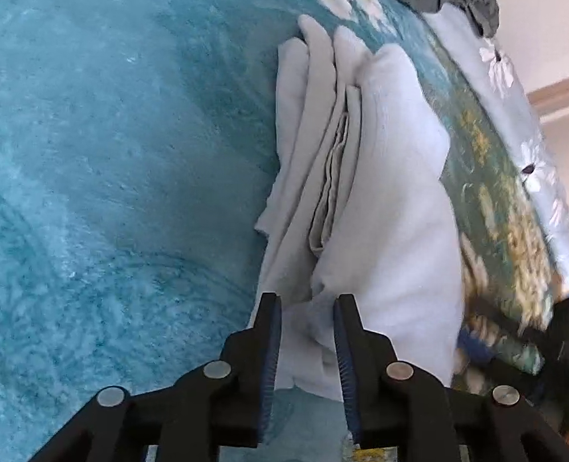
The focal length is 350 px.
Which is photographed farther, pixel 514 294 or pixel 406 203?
pixel 514 294

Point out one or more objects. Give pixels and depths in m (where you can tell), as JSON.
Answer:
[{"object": "grey floral quilt", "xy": [508, 78], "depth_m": 0.651}, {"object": "pale blue-grey garment", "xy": [389, 175]}, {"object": "teal blanket", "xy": [41, 67], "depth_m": 0.107}]

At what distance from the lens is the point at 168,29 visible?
0.155 m

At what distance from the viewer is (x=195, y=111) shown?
0.513ft

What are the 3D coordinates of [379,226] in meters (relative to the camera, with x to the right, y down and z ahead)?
(0.042, -0.002, 0.152)

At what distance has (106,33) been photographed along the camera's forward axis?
13.0 cm

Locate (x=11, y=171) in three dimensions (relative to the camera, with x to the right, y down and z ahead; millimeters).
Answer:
(-99, -20, 97)

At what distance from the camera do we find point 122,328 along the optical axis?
4.55 inches

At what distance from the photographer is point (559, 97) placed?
252.9 centimetres

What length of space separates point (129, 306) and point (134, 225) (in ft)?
0.101

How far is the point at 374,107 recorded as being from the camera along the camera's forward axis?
0.185 meters

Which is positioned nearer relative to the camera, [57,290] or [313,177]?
[57,290]

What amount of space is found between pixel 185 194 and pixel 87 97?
0.061 m

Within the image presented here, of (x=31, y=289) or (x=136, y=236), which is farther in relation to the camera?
(x=136, y=236)

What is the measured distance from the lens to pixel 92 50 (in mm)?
124

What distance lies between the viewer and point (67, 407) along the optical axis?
3.68 inches

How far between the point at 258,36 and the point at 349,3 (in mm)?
185

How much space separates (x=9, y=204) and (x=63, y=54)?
0.069 m
